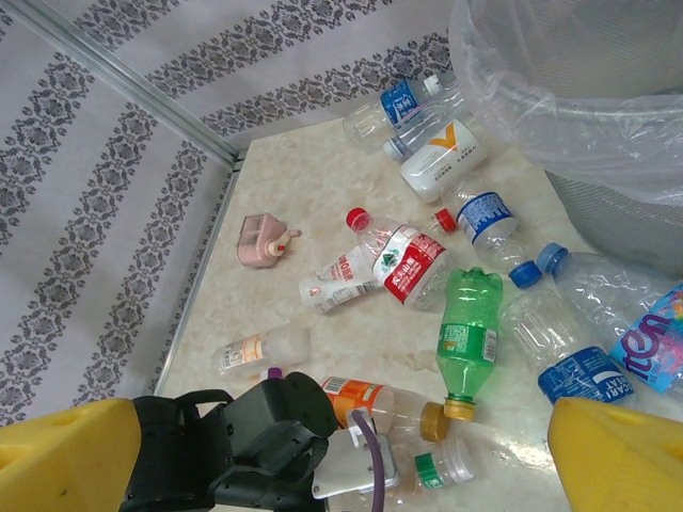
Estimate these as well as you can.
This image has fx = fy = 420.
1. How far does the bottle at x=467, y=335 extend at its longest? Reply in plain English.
It's 0.160 m long.
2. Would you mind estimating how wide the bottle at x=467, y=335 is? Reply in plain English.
Around 0.058 m, I'd say.
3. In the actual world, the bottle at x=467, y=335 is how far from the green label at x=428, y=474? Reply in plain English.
~0.143 m
